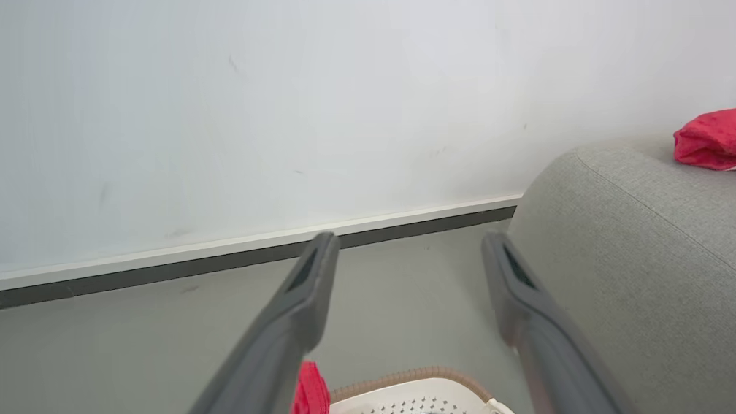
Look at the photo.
Q1. At what distance from the camera does the spot at pixel <580, 56> appear, in centimeters? Round it. Write numbers in words.
A1. sixty-seven centimetres

Q2. Distance from the spot at pixel <580, 56> to the spot at pixel <307, 217>, in centimeters? Round it. Write numbers in words.
A2. sixty-three centimetres

Q3. Distance, the spot at pixel <355, 81> to the spot at pixel <693, 264>, in centimeters? Round it. Write numbers in words.
A3. fifty-one centimetres

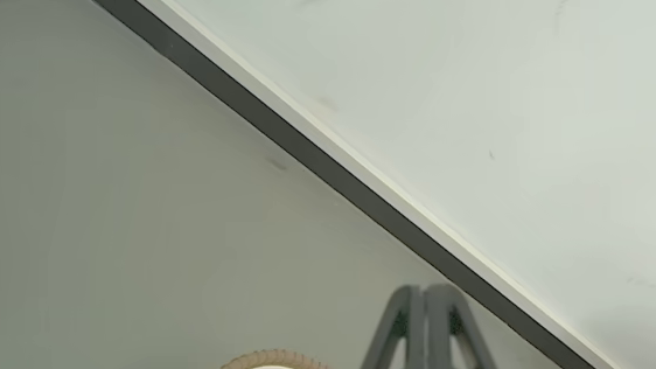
Q4. At what distance from the camera does the spot at pixel <7, 206> appear, in centimeters? Round it. Write numbers in words.
A4. fifty-six centimetres

Q5. Distance from the spot at pixel <7, 206> to the spot at pixel <320, 232>, in centimeters? Round it. Write numbers in words.
A5. thirty-four centimetres

Q6. Distance, the spot at pixel <221, 195> to the spot at pixel <166, 105>, in centimeters? Round it. Write numbers in words.
A6. thirteen centimetres

